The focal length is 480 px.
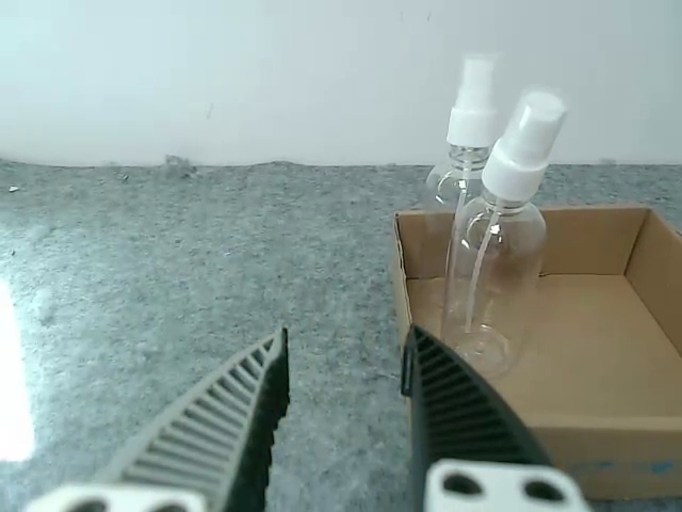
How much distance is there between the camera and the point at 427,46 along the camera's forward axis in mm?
405

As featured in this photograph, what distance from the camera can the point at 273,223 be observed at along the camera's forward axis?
15.46 inches

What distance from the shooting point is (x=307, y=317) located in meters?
0.306

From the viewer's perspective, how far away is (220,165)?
0.485 metres

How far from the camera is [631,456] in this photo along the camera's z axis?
184mm

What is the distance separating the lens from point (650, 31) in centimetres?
38.4

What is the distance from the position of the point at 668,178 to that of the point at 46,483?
1.660 ft

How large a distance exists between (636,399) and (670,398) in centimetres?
1.7

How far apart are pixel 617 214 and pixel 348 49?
25.1 centimetres

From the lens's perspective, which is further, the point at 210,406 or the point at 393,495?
the point at 393,495

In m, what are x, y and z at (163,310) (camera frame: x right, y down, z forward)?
(-0.116, 0.034, 0.317)

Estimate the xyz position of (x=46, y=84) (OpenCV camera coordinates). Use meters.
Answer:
(-0.275, -0.163, 0.451)

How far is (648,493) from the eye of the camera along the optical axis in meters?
0.203

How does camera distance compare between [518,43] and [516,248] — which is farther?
[518,43]

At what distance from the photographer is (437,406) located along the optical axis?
0.092m

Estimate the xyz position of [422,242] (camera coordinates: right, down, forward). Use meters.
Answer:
(0.053, -0.010, 0.307)

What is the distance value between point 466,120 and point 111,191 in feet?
1.163

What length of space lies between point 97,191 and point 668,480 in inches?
18.54

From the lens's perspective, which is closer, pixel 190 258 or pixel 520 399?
pixel 520 399

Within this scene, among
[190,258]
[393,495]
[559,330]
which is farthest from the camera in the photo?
[190,258]

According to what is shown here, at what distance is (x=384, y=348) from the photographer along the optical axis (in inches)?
11.14

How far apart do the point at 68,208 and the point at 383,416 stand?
1.133 ft

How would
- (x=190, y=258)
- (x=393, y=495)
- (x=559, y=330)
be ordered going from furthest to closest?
(x=190, y=258)
(x=559, y=330)
(x=393, y=495)
